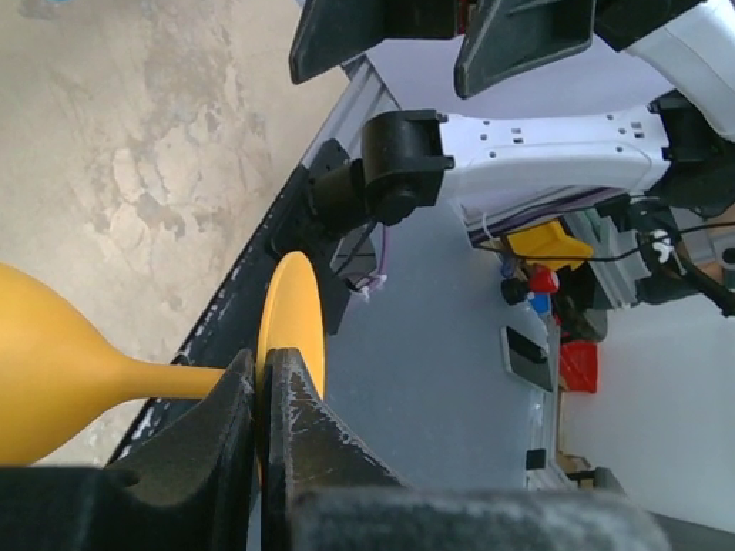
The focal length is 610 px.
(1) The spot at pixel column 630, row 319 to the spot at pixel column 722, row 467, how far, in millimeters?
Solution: 984 millimeters
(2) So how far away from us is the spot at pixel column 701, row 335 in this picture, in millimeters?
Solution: 3103 millimeters
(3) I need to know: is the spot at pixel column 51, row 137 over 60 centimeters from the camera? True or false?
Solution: False
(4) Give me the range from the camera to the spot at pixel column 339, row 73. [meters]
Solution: 0.769 meters
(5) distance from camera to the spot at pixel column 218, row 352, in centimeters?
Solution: 47.0 centimeters
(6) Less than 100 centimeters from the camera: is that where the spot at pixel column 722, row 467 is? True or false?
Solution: False
